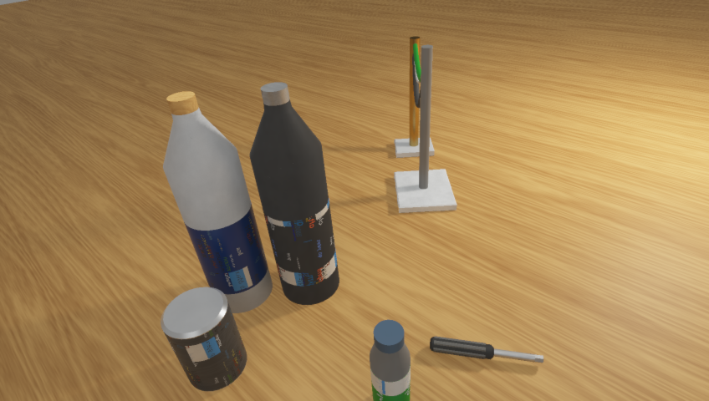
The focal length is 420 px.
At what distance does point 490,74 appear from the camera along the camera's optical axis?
1.32 m

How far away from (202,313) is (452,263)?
37.6cm

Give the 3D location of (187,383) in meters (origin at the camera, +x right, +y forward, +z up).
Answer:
(-0.207, 0.521, -0.227)

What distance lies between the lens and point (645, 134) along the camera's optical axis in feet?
3.09

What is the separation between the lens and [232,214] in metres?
0.52

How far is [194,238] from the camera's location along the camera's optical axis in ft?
1.75

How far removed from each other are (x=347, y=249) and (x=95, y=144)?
2.701ft

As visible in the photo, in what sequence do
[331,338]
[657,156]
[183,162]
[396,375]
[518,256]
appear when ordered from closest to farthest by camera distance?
[396,375], [183,162], [331,338], [518,256], [657,156]

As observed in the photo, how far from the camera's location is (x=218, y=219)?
511 mm

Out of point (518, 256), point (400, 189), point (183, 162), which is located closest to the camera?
point (183, 162)

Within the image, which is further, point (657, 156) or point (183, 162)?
point (657, 156)

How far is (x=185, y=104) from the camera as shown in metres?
0.46

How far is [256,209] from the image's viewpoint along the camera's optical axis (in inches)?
32.13

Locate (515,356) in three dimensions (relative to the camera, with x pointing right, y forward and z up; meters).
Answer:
(0.194, 0.504, -0.188)

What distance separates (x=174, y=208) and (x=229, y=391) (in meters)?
0.45

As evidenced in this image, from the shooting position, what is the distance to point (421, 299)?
0.60 meters

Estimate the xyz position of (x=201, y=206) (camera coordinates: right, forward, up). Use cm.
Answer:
(-18.1, 49.6, -0.7)

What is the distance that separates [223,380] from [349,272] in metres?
0.24

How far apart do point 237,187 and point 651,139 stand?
90.5 centimetres

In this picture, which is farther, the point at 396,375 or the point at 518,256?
the point at 518,256

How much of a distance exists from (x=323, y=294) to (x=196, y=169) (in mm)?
256

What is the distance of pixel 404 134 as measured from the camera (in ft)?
3.39

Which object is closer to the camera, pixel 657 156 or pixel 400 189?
pixel 400 189
